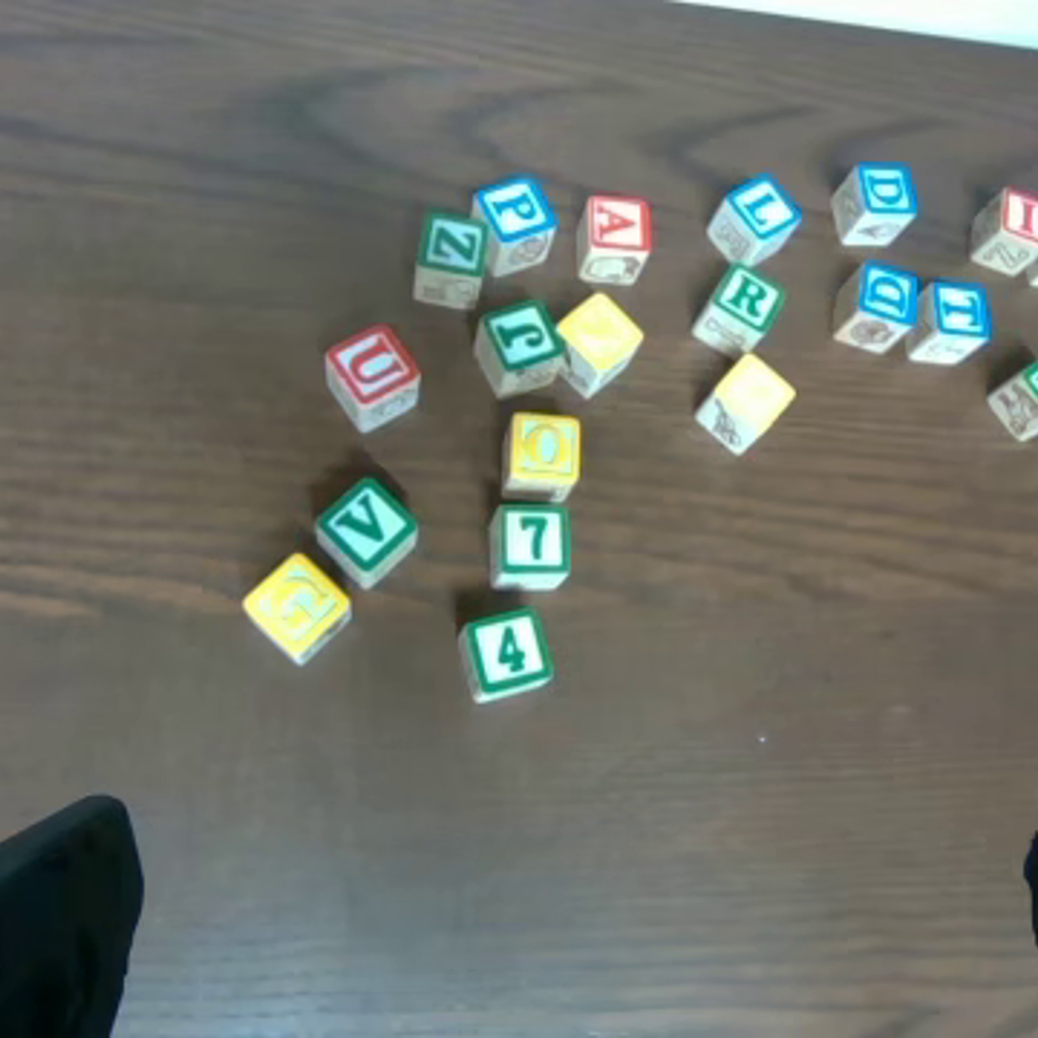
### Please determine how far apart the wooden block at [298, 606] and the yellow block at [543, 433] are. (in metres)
Between the wooden block at [298, 606] and the yellow block at [543, 433], the distance is 0.125 m.

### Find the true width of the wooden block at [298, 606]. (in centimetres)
Edge to edge, the wooden block at [298, 606] spans 3.4 cm.

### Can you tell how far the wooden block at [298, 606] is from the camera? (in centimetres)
From where the picture was taken, the wooden block at [298, 606] is about 36.3 cm away.

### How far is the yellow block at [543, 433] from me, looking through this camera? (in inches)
The camera is separated from the yellow block at [543, 433] by 16.0 in.

